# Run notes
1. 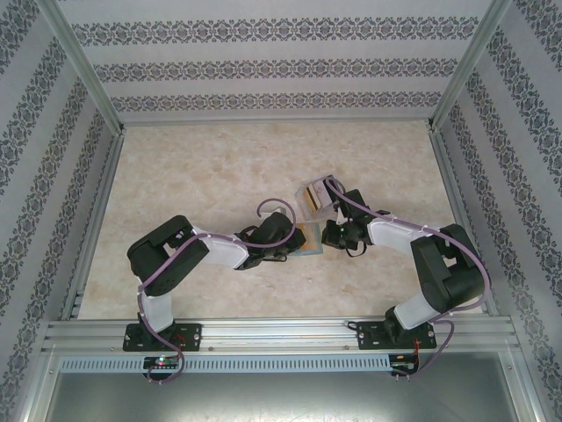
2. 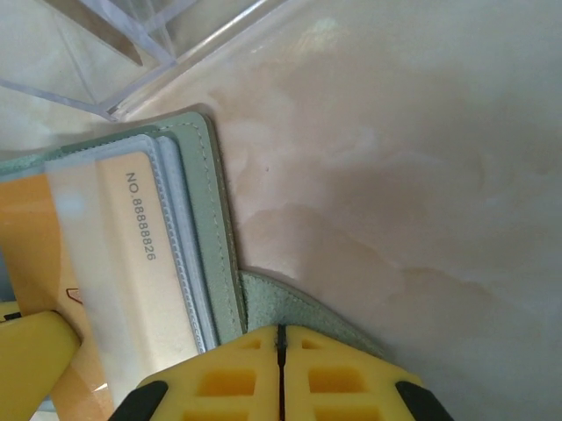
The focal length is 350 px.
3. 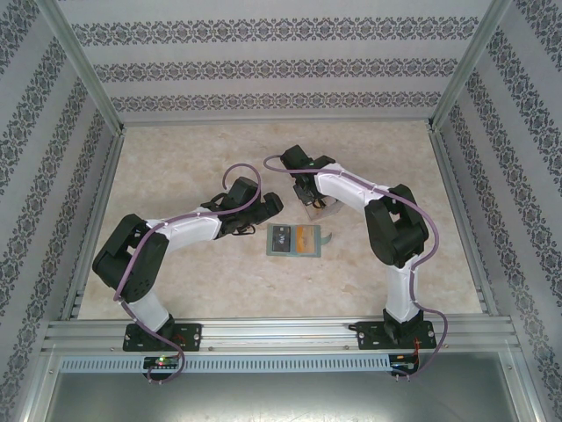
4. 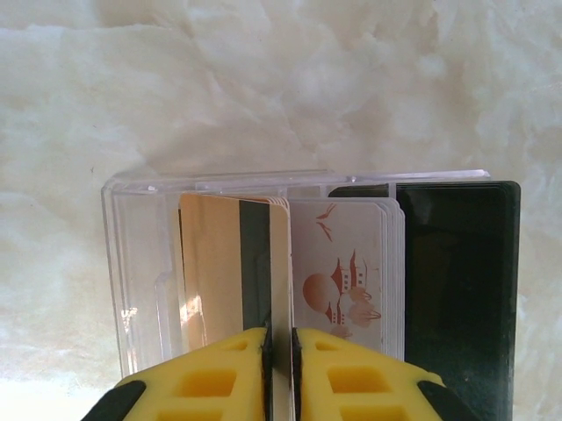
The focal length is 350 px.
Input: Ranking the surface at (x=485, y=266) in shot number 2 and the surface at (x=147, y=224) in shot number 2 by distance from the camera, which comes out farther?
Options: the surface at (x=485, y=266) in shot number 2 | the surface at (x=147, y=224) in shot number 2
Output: the surface at (x=147, y=224) in shot number 2
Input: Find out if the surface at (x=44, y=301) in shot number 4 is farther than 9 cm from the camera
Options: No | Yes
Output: Yes
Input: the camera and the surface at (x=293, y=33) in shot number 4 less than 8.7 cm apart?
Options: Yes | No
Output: No
